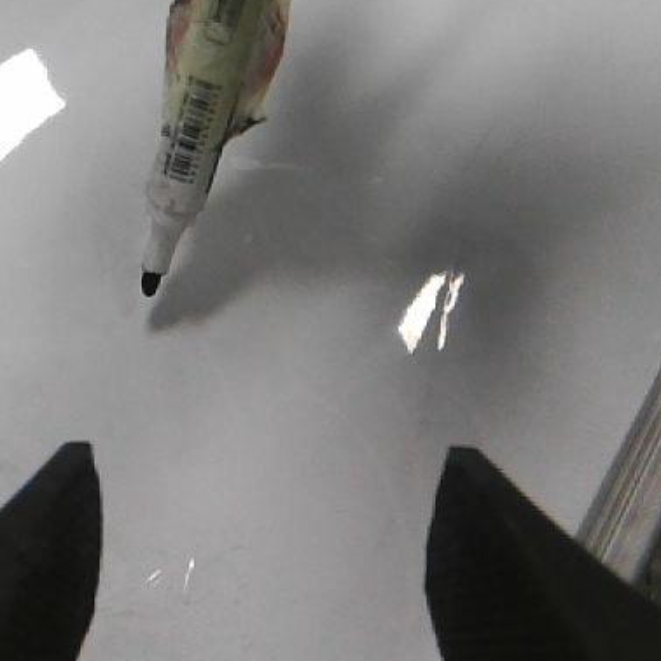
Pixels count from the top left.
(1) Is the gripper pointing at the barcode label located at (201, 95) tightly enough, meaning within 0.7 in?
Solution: no
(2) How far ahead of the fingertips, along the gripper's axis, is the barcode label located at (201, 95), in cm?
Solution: roughly 9.6 cm
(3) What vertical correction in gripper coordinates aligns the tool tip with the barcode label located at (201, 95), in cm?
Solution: up 3.9 cm
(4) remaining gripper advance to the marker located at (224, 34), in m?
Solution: roughly 0.093 m
